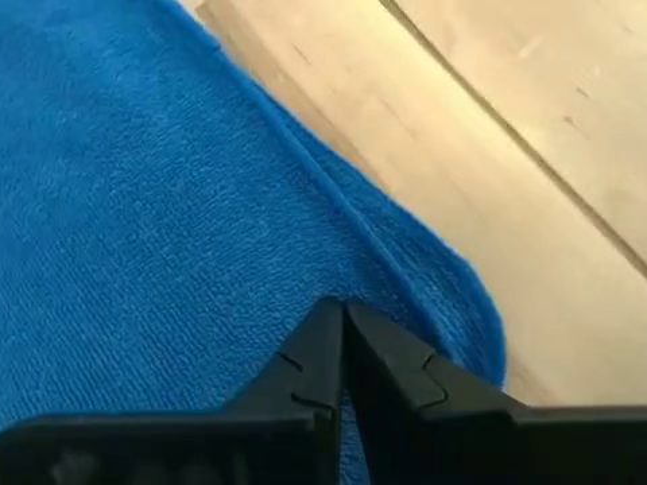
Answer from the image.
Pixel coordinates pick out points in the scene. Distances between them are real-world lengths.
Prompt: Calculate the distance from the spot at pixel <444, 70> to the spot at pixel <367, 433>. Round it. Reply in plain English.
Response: That's roughly 9 centimeters.

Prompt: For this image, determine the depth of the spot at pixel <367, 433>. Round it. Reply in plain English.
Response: Looks like 9 centimeters.

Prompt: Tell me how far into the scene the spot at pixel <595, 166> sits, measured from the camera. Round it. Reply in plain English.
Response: The spot at pixel <595, 166> sits about 11 centimeters away.

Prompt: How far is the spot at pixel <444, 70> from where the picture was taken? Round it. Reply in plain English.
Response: I'd estimate 12 centimeters.

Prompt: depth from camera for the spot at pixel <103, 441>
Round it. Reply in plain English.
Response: Around 3 centimeters.

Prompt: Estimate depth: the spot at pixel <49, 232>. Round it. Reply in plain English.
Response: About 13 centimeters from the camera.

